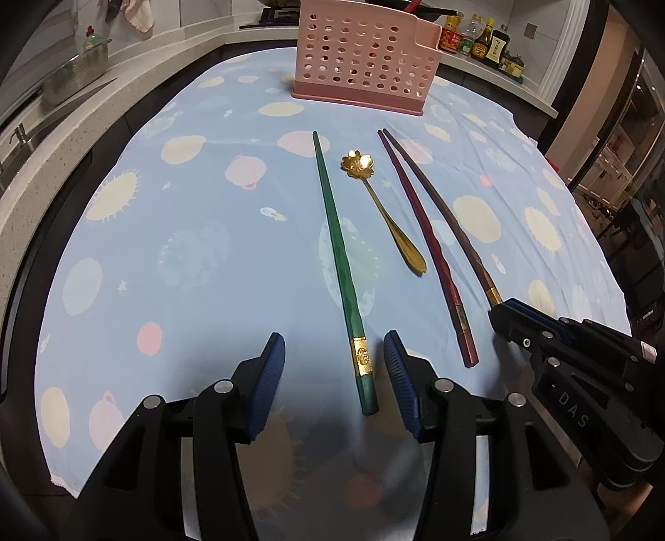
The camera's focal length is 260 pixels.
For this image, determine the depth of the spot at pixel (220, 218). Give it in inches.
The range from the camera to the spot at pixel (220, 218) is 6.4 inches.

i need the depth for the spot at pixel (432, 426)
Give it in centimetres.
The spot at pixel (432, 426) appears at a camera distance of 6.3 centimetres.

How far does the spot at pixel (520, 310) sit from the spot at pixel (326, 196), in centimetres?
From the spot at pixel (326, 196) to the spot at pixel (520, 310) it is 15.6 centimetres.

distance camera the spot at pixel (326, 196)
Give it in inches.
The distance between the lens and the spot at pixel (326, 196) is 7.2 inches.

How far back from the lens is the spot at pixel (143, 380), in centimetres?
From the lens, the spot at pixel (143, 380) is about 10.1 centimetres away.

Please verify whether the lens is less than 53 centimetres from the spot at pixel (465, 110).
Yes

